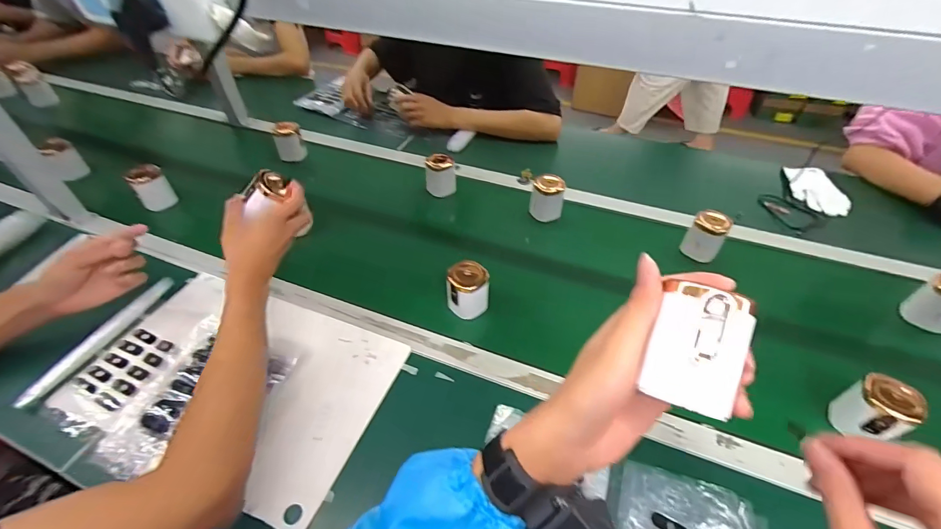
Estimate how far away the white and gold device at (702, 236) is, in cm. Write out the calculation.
Opposite edges: (718, 211), (693, 260)
Physical span: about 9.6 cm
Span in pixels = sqrt((718 - 693)^2 + (260 - 211)^2) = 55 px
Focal length: about 410 px
Distance = focal length * physical span / span in pixels = 410 * 9.6 / 55 = 71.6 cm
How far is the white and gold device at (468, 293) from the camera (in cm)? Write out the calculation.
Opposite edges: (468, 260), (468, 320)
Physical span: about 9.2 cm
Span in pixels = 320 - 260 = 60 px
Distance = focal length * physical span / span in pixels = 410 * 9.2 / 60 = 62.9 cm
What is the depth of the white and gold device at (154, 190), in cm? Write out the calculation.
Opposite edges: (137, 165), (165, 209)
Physical span: about 10.4 cm
Span in pixels = sqrt((165 - 137)^2 + (209 - 165)^2) = 52 px
Distance = focal length * physical span / span in pixels = 410 * 10.4 / 52 = 82.0 cm
